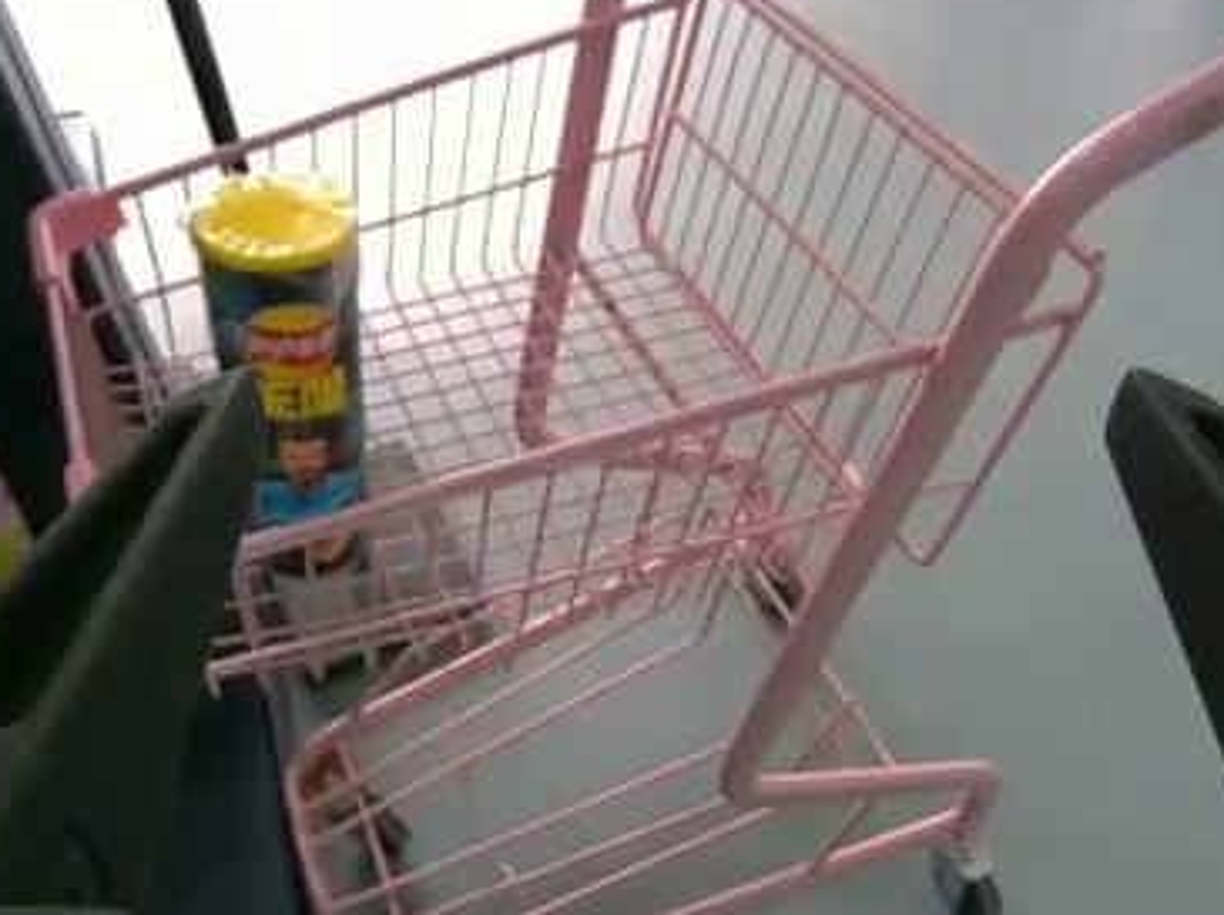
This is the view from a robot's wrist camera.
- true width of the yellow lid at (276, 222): 7cm.
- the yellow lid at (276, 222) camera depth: 45cm.
